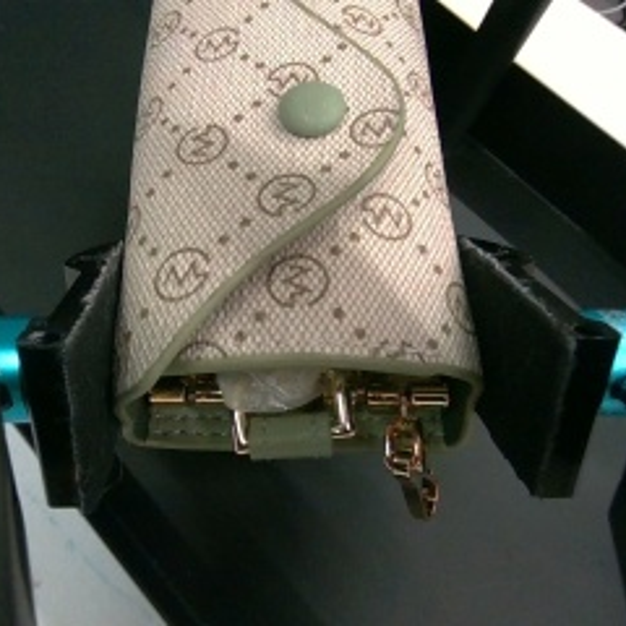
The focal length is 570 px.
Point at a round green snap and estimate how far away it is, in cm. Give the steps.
Location: (314, 108)
Edge pixels: (277, 109), (345, 109)
Size in pixels = 345 − 277 = 68 px
Actual size ≈ 1.1 cm
Depth = focal length × actual size ÷ size in pixels = 570 × 1.1 ÷ 68 = 9.2 cm
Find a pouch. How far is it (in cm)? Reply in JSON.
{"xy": [283, 236], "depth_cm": 8.5}
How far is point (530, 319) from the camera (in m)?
0.078
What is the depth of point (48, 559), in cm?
12.5
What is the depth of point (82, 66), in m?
0.179
